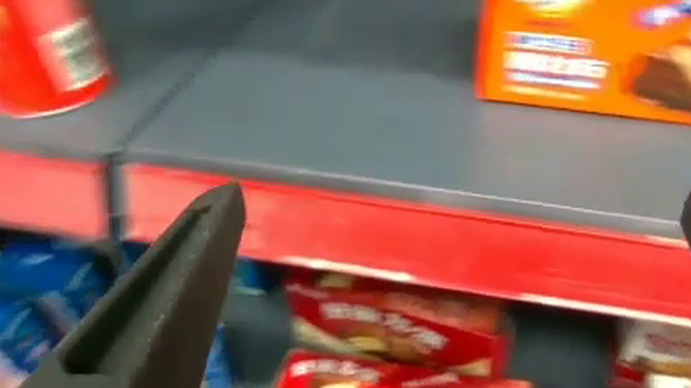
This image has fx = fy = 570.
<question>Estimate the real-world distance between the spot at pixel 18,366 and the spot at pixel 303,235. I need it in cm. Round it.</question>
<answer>Approx. 45 cm.</answer>
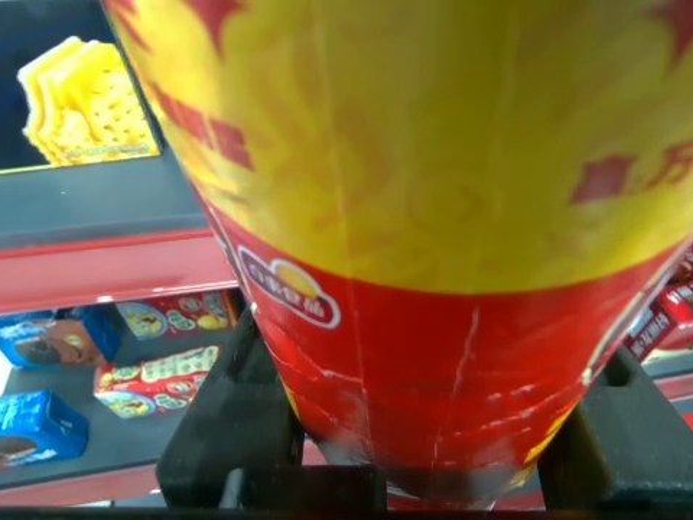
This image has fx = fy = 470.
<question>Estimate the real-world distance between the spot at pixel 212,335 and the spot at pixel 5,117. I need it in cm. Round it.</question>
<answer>Approx. 41 cm.</answer>
